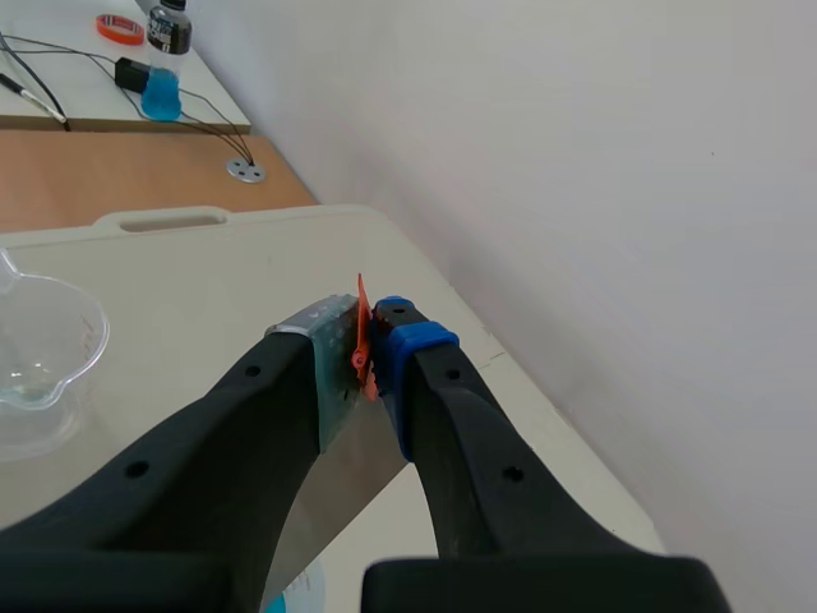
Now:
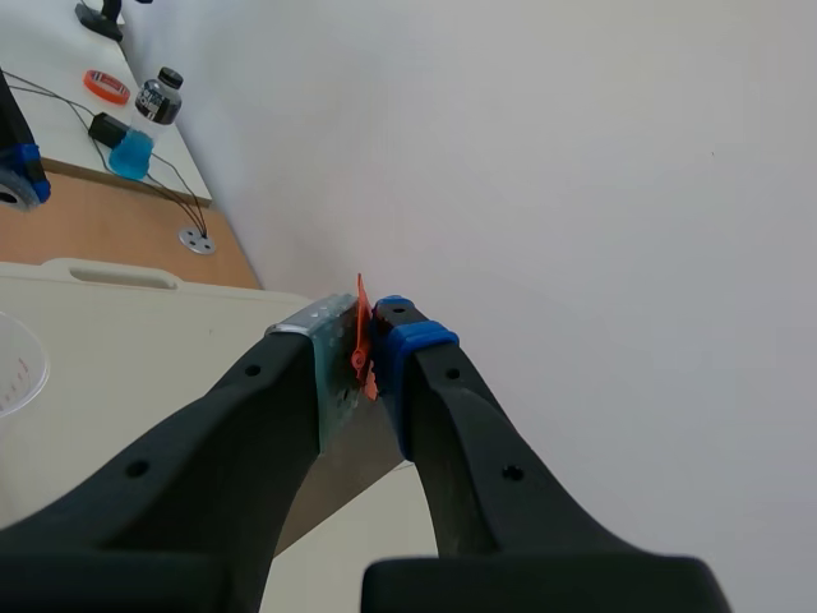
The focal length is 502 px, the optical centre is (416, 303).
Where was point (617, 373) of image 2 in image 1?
[716, 222]
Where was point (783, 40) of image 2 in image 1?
out of view
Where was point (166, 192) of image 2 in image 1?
[204, 126]
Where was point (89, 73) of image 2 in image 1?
[100, 18]
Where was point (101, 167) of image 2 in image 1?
[135, 116]
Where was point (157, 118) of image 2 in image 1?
[173, 48]
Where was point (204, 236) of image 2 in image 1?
[252, 164]
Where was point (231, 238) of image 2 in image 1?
[278, 160]
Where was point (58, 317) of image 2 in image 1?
[119, 272]
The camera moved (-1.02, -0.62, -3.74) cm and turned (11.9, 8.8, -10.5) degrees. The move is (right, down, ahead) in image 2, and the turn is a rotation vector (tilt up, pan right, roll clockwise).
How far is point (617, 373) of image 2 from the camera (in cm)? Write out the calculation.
Same point in image 1: (716, 222)
Lens distortion: small
Corrected for the turn = (716, 222) rotated by (-11.9, -8.8, 10.5) degrees = (619, 374)
Parallax in x = 619 - 617 = 2 px, too small to triangulate
Depth by eye ≈ 60.3 cm
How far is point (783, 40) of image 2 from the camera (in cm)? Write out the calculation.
Same point in image 1: out of view, so can't triangulate
Depth by eye ≈ 51.8 cm
